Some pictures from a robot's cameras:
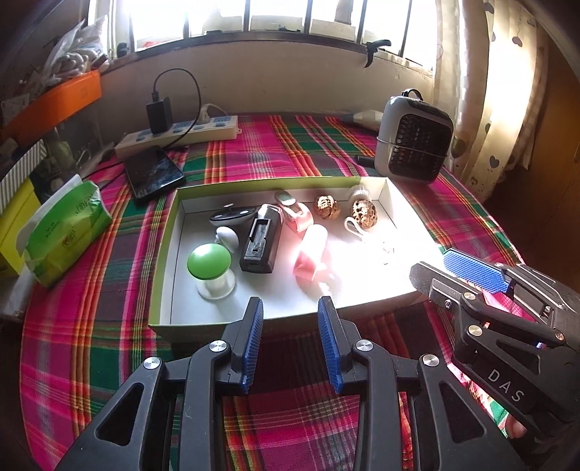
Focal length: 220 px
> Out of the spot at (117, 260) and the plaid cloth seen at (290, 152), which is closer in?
spot at (117, 260)
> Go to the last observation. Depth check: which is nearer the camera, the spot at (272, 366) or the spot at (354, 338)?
spot at (354, 338)
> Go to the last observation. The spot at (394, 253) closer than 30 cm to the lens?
yes
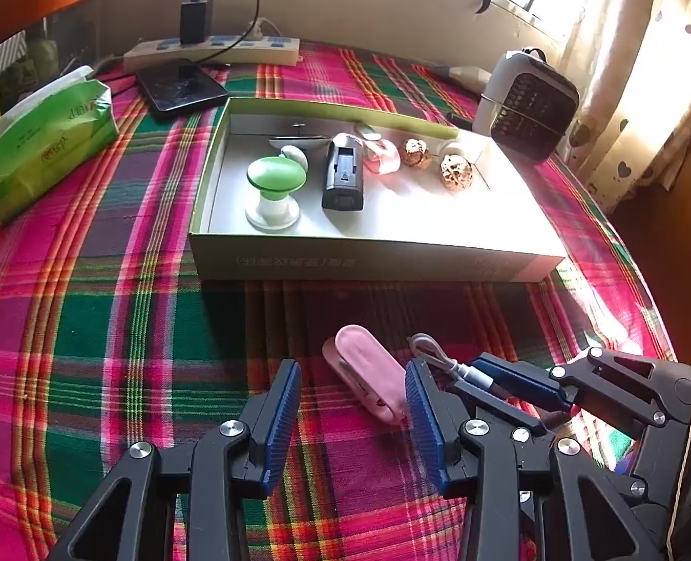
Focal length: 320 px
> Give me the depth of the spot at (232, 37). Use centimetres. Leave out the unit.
33.5
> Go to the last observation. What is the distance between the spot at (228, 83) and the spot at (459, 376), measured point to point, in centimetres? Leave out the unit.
35.8
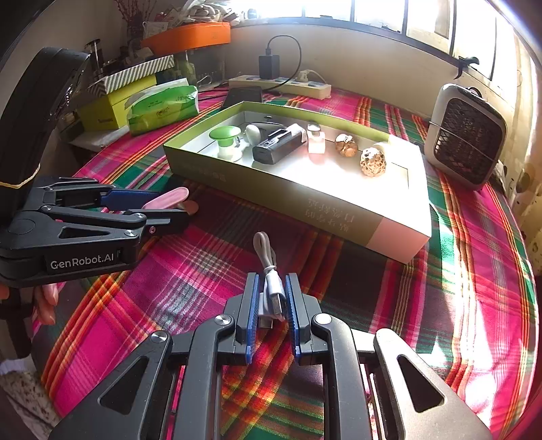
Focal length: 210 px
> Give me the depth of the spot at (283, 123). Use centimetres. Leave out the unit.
25.2
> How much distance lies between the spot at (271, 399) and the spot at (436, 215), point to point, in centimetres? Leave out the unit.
21.8
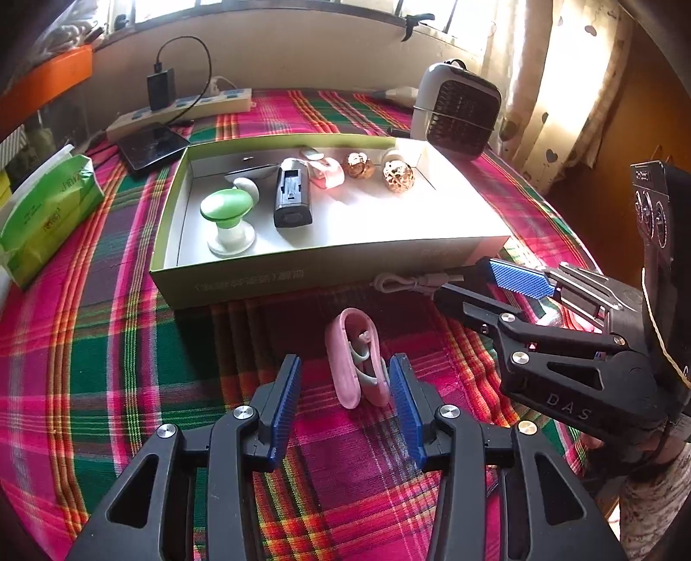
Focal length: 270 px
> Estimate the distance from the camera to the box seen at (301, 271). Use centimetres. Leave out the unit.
14.0
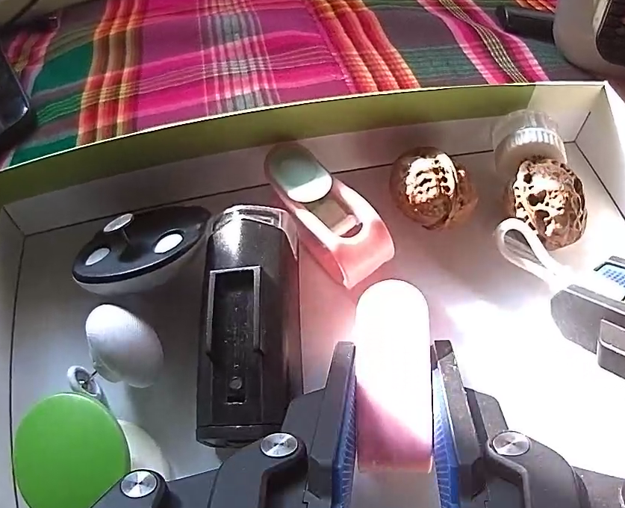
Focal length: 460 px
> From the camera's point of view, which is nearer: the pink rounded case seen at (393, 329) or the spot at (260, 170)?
pink rounded case seen at (393, 329)
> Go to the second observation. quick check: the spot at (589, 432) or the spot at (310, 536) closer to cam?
spot at (310, 536)
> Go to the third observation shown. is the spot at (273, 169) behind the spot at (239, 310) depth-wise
yes
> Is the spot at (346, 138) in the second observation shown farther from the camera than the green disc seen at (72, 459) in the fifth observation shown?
yes
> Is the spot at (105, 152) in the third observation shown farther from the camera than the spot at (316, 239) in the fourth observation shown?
yes
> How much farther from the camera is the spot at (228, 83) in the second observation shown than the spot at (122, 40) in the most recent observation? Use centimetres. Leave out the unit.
6.5
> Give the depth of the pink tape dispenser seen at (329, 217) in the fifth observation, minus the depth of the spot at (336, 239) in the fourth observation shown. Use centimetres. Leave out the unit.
-5.2
